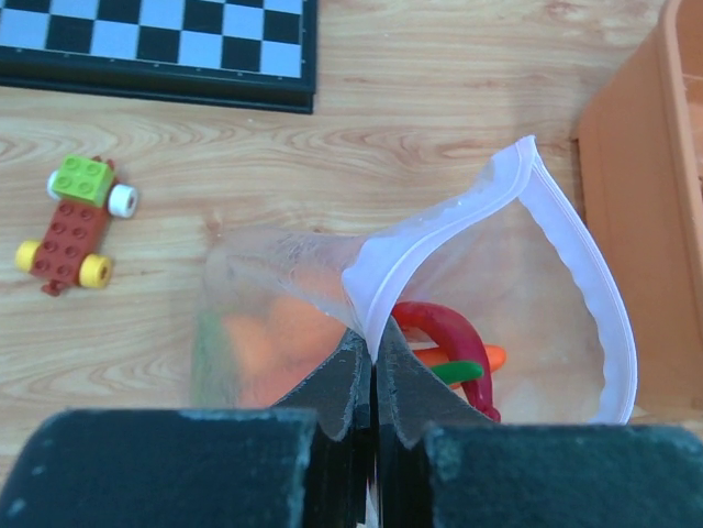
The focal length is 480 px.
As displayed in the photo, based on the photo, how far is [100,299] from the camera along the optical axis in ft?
1.324

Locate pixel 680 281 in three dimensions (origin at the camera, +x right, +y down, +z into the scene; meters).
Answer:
(0.240, 0.012, 0.330)

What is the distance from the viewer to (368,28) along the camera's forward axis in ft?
1.692

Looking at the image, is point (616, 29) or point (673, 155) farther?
point (616, 29)

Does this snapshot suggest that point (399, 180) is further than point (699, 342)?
Yes

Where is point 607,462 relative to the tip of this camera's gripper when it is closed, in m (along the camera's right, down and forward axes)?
(0.010, -0.005, -0.117)

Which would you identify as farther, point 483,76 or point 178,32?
point 483,76

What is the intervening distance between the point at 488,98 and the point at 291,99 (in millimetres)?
218

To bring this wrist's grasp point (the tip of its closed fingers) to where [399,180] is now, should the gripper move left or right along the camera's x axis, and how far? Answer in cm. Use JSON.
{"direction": "right", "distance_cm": 4.1}

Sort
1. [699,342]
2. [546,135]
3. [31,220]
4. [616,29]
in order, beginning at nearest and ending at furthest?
[699,342], [31,220], [546,135], [616,29]

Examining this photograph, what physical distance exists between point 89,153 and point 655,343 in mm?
503

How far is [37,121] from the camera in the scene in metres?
0.434

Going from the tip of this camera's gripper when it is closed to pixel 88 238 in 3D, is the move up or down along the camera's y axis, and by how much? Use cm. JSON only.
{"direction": "up", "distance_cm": 3.9}

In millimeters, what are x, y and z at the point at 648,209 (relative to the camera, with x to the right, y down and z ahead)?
(243, -44, 372)

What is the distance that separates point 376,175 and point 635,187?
234mm

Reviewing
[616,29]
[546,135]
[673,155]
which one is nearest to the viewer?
[673,155]

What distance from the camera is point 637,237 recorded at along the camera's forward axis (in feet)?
1.260

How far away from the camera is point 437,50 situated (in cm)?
52.3

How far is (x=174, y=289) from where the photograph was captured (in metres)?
0.414

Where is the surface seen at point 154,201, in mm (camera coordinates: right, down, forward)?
(-174, -55, 432)

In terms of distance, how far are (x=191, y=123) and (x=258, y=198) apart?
96 mm

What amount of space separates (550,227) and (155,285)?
0.344m

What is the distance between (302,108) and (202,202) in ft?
0.442

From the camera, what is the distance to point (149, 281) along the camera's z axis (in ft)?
1.356

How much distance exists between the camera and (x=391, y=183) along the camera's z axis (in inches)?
18.59

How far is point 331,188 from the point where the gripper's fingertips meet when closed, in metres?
0.326

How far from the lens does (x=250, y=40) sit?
0.446 m
